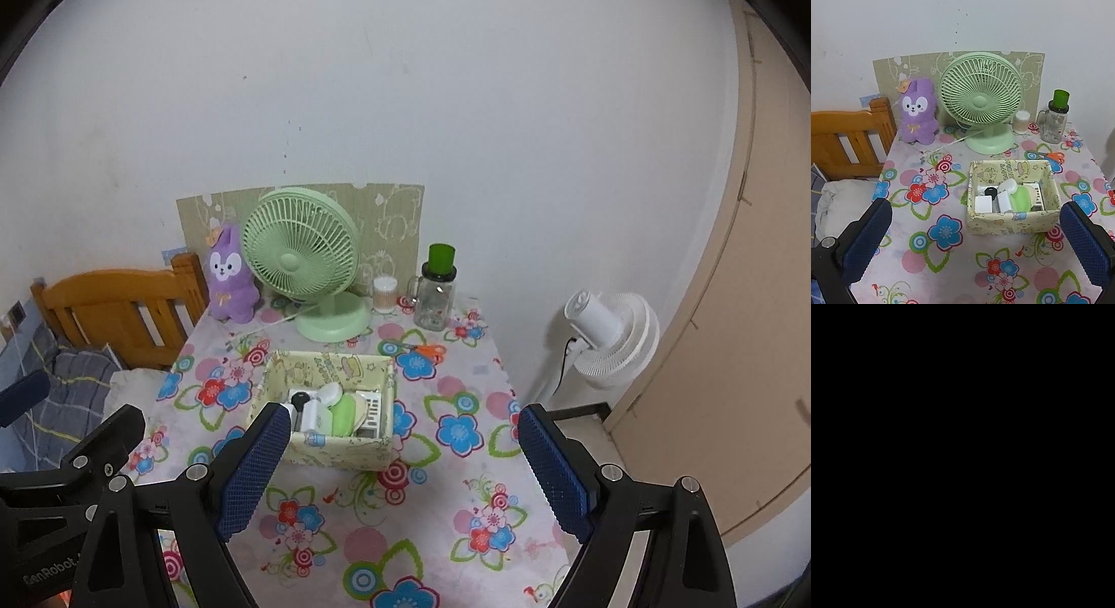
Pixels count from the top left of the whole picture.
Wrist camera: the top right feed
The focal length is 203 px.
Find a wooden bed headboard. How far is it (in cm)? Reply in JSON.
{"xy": [824, 139], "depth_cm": 74.8}
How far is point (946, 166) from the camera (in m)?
0.62
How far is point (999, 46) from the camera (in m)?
0.61
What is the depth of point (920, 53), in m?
0.61
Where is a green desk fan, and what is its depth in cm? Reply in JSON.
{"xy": [980, 103], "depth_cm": 49.2}
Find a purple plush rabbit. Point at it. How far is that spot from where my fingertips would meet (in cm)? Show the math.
Where the fingertips would meet: pixel (974, 194), depth ≈ 13.1 cm
Purple plush rabbit: pixel (919, 112), depth ≈ 64.4 cm
Forward = object depth − fingertip depth = 64.4 − 13.1 = 51.3 cm
Right of the fingertips ≈ -17.9 cm
Down from the fingertips ≈ -13.0 cm
Total distance = √(forward² + right² + down²) = √(51.3² + (-17.9)² + (-13.0)²) = 55.9 cm
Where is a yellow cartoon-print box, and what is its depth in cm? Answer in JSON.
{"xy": [1013, 223], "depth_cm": 38.9}
